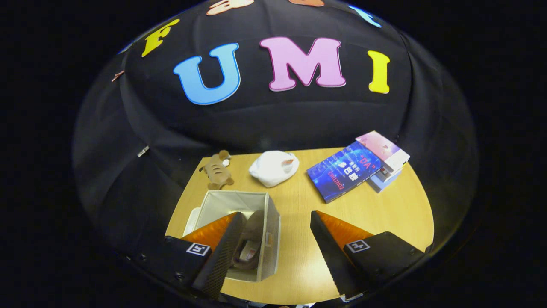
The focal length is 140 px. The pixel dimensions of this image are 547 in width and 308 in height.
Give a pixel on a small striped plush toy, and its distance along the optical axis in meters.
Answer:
[217,171], 0.590 meters

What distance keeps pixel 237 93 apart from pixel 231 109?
0.101 m

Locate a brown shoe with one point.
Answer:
[250, 246]

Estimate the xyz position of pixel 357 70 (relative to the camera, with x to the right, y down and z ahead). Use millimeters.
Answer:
(391, -498, 458)

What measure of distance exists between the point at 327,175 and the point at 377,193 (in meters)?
0.229

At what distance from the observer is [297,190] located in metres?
0.524

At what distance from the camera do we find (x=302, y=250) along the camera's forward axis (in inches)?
13.29

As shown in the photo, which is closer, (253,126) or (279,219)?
(279,219)

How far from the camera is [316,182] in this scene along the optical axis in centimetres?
49.6

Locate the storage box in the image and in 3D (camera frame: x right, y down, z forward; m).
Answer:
[233, 202], at (-0.144, 0.160, 0.418)

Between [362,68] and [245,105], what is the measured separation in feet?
2.082

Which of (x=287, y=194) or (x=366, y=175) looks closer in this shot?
(x=366, y=175)

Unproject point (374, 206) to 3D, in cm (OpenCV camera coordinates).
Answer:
(35.0, 19.5, 39.3)

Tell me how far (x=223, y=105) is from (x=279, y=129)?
0.317 m

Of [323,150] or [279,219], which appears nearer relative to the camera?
[279,219]

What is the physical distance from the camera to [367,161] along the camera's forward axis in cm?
46.1

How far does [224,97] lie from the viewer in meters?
0.566

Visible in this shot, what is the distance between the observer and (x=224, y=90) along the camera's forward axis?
539 millimetres

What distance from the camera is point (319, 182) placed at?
0.489 meters

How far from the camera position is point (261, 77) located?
19.89 inches

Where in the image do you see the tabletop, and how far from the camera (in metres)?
[299, 205], 0.471 metres
